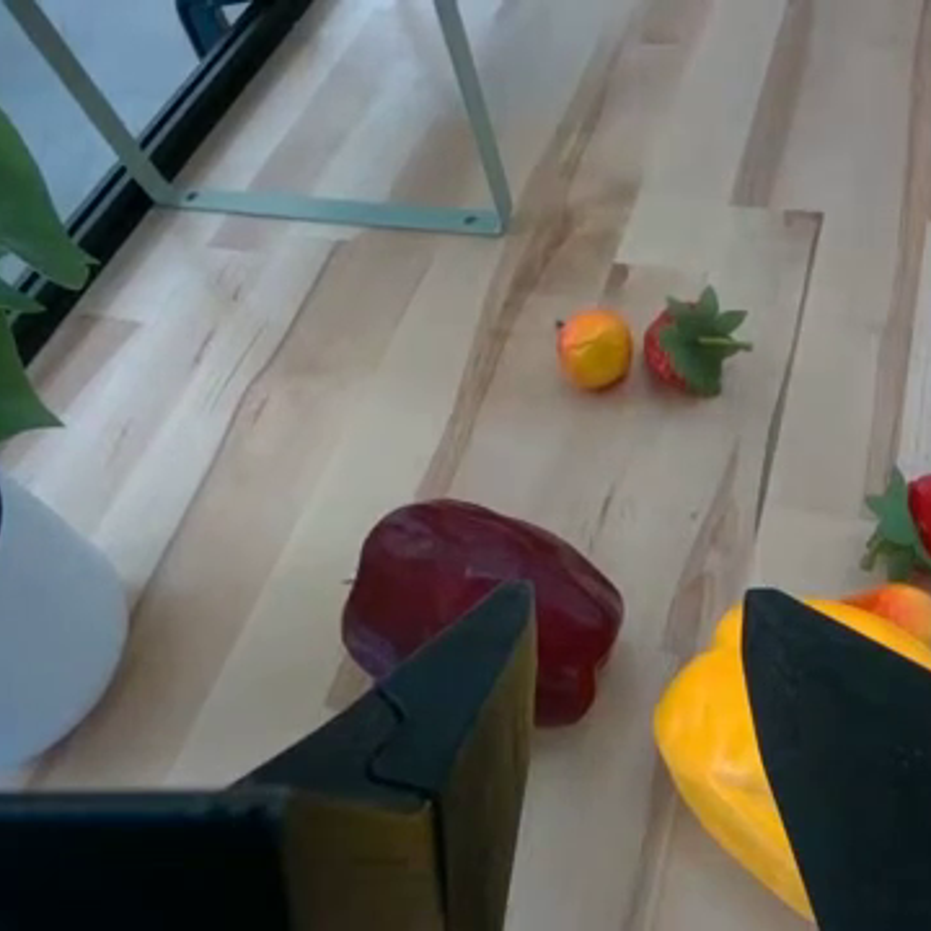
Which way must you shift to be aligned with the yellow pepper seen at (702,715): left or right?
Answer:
Right.
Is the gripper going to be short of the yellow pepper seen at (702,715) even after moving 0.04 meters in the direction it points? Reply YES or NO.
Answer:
YES.
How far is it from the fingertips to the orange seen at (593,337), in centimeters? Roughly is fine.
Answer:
23 centimeters.
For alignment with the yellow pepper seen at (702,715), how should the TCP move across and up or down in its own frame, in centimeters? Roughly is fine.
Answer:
Right 2 centimeters / down 7 centimeters.
